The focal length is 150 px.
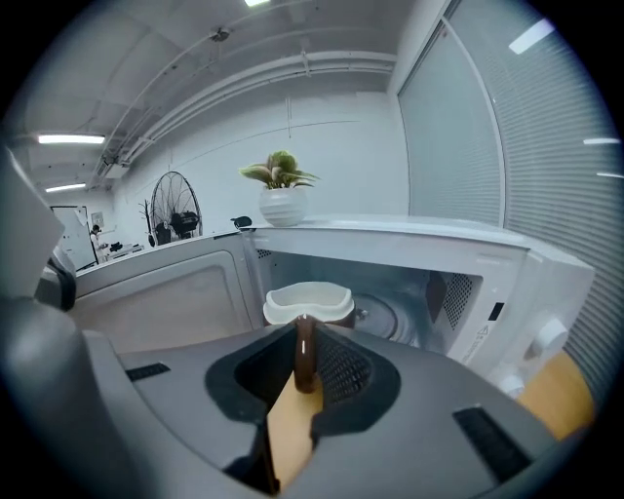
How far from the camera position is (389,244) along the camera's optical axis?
0.403ft

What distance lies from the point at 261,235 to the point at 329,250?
0.334ft

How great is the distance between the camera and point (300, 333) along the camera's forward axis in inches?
4.09

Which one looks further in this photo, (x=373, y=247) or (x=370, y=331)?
(x=370, y=331)

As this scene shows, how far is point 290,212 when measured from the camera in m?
0.16

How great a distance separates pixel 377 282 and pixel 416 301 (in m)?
0.12

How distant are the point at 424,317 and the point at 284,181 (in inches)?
13.15

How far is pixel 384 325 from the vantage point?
0.877 ft

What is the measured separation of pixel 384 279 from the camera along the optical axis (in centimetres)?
39.6

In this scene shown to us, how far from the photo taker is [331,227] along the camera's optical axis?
14.9 cm

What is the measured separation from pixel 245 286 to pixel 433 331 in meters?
0.31

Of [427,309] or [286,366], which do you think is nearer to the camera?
[286,366]

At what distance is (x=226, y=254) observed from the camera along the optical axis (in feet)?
0.62

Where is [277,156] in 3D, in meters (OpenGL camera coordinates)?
(-0.034, 0.101, -0.138)

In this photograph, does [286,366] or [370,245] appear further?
[370,245]

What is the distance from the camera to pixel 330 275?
0.47 m

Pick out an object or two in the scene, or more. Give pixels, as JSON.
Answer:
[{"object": "cup", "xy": [308, 302]}, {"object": "glass turntable", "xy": [385, 317]}]

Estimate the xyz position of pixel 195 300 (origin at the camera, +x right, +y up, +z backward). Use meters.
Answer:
(-0.156, -0.067, -0.167)
